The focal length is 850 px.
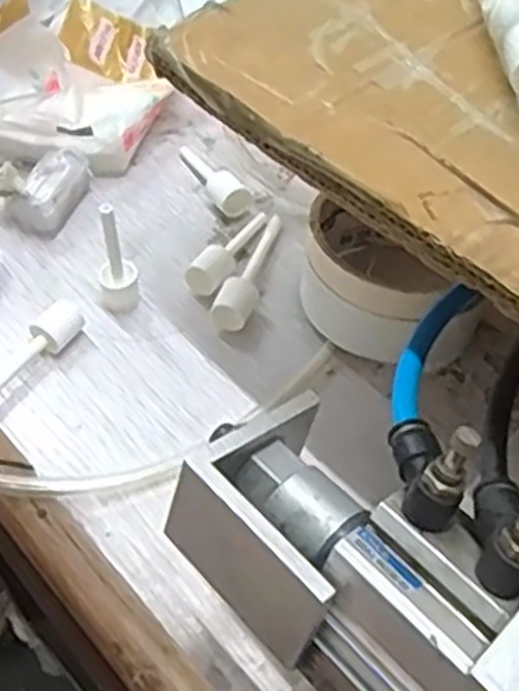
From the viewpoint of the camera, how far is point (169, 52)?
1.049 ft

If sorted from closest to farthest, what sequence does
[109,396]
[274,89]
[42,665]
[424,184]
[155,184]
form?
[424,184] < [274,89] < [109,396] < [155,184] < [42,665]

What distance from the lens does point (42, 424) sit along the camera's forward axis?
388 mm

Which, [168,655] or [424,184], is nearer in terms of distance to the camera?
[424,184]

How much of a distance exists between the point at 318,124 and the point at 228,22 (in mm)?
73

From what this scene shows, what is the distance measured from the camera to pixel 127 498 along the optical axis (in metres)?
0.365

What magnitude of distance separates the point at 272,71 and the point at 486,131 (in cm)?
8.3

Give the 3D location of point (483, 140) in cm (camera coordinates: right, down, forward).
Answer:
(7.6, -7.0, 28.7)

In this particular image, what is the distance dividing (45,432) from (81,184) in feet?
0.497

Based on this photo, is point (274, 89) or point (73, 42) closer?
point (274, 89)

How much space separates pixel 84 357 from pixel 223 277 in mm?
78

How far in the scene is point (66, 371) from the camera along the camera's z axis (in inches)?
16.08

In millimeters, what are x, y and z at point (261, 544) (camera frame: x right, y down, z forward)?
(0, 58, 257)

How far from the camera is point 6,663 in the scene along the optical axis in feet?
3.338

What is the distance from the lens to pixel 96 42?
1.635 ft

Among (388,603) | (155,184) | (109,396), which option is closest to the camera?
(388,603)

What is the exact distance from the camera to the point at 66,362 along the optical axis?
410 millimetres

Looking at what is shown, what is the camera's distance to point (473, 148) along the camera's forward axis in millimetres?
284

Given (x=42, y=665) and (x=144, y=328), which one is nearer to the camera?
(x=144, y=328)

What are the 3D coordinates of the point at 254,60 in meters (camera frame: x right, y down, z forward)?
(-0.002, -0.109, 0.319)

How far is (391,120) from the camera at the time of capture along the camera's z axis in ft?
0.970

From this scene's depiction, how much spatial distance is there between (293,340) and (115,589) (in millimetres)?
147

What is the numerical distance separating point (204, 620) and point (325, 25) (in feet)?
0.777
